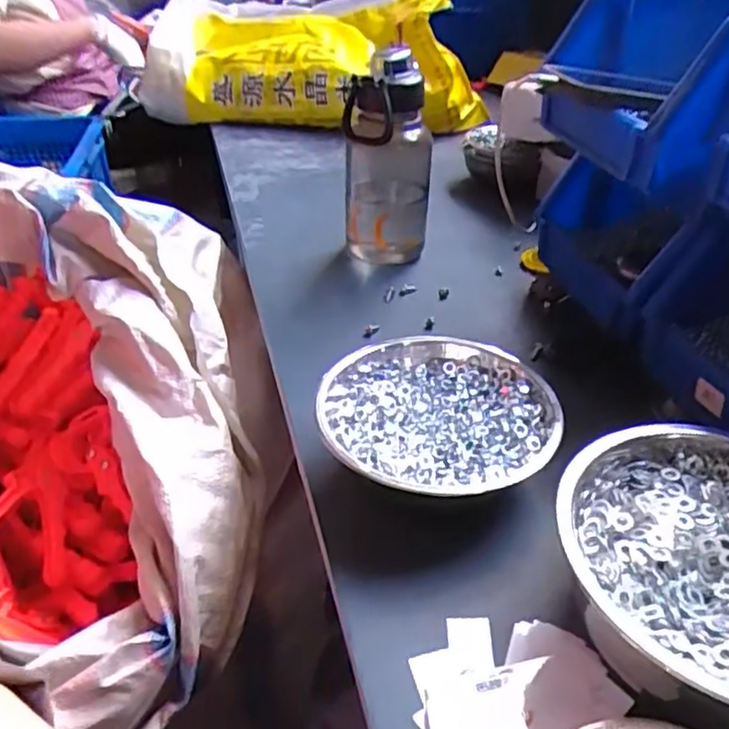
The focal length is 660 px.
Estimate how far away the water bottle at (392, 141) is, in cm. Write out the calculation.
Endpoints: (385, 47), (394, 265)
Real size ≈ 24.1 cm
Size in the image = √((394 − 385)² + (265 − 47)²) = 218 px
Distance = focal length × real size / size in the image = 660 × 24.1 / 218 = 73.0 cm
